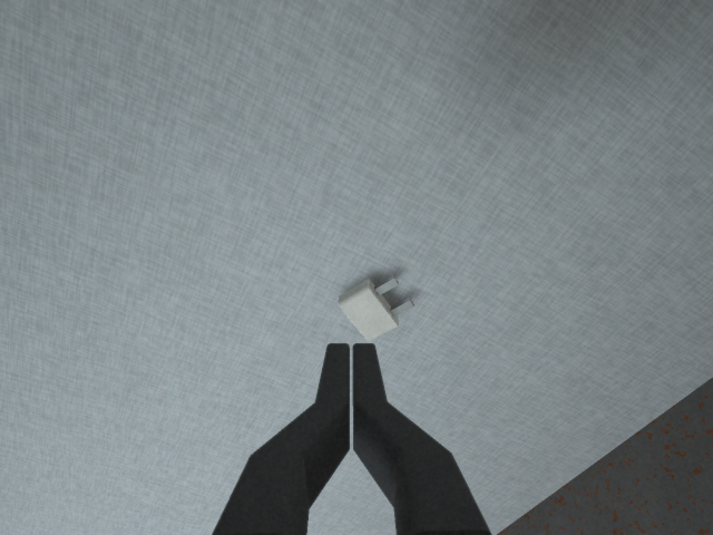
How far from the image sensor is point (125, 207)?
0.23 metres

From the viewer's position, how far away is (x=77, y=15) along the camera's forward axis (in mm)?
177

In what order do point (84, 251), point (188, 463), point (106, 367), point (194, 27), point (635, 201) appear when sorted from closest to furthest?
point (194, 27), point (635, 201), point (84, 251), point (106, 367), point (188, 463)

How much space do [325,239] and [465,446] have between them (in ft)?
0.83

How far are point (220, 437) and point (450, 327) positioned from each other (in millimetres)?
251

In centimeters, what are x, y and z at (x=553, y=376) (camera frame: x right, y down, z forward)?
(16.8, 9.3, 28.5)

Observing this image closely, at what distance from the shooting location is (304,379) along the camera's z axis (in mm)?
293

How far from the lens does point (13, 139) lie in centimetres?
20.6

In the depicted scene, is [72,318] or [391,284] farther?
[72,318]

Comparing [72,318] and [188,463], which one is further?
[188,463]

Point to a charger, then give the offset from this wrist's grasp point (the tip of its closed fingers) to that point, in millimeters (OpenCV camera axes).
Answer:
(372, 308), offset (14, -6, 124)

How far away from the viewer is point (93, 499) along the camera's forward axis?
384mm

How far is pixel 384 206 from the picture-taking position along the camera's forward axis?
221 millimetres

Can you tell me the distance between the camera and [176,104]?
196 mm

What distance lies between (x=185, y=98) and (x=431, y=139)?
147 millimetres

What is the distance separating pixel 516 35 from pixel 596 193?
10.9 centimetres

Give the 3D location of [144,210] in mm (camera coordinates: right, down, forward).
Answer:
(-144, -39, 225)

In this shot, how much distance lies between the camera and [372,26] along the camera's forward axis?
177 mm
